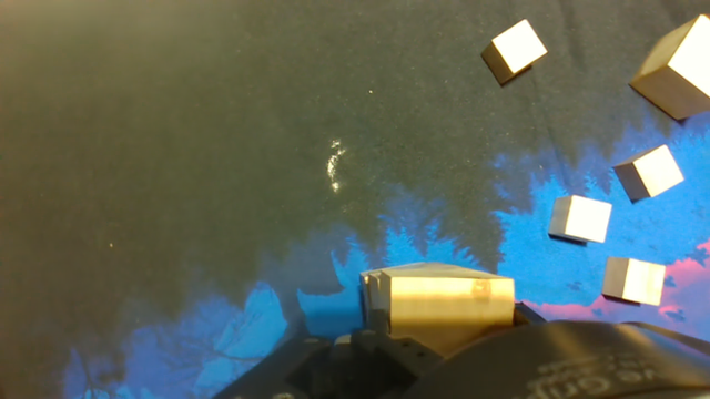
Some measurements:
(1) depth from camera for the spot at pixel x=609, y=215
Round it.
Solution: 40 cm
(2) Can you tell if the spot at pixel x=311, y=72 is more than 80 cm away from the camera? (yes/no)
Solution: no
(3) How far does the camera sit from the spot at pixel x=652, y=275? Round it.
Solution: 37 cm
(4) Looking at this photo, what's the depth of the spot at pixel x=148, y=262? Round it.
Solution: 37 cm
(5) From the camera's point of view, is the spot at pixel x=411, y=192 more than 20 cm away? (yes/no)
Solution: yes
